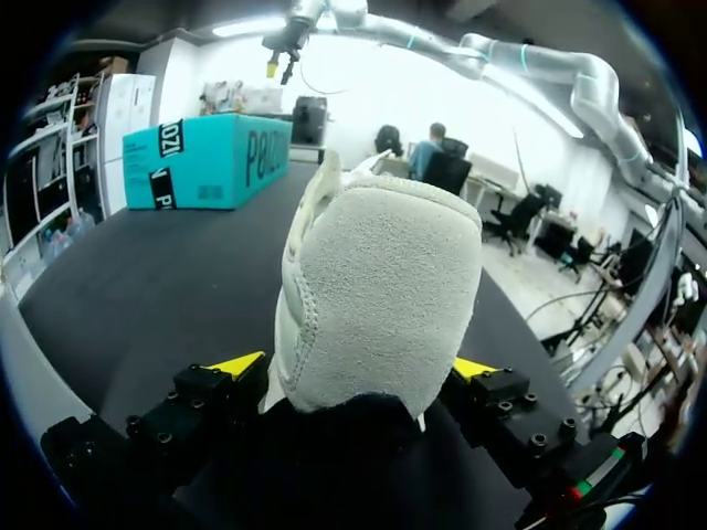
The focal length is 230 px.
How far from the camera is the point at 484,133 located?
265.8 centimetres

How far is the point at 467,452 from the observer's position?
0.094 metres

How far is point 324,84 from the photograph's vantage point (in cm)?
224.6

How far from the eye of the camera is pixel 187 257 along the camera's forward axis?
207 millimetres

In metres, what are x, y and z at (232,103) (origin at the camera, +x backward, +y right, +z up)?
(-2.247, -1.684, 2.321)

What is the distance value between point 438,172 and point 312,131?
1.476m

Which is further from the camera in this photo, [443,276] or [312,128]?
[312,128]

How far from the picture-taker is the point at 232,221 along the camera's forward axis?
0.299 m

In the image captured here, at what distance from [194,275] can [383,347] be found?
0.204m

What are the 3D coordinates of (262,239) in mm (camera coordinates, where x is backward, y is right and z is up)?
(-268, -113, 40)

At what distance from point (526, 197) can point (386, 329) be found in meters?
3.237

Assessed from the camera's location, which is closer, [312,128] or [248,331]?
[248,331]

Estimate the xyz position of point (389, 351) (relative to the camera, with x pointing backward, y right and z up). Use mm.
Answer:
(-65, 10, -23)

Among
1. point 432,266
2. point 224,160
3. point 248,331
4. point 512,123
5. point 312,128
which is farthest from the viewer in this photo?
point 512,123

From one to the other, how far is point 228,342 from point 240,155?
0.992 ft

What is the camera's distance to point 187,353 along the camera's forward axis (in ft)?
0.391

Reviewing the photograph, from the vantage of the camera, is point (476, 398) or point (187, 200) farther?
point (187, 200)

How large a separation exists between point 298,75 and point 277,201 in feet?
9.756

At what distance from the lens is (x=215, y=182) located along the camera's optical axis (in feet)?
0.988

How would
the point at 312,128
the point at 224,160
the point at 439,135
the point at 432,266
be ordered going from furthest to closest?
the point at 312,128
the point at 439,135
the point at 224,160
the point at 432,266

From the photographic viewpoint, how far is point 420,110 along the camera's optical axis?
2516 mm

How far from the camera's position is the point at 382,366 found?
0.066 metres

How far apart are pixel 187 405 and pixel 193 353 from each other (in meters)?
0.086
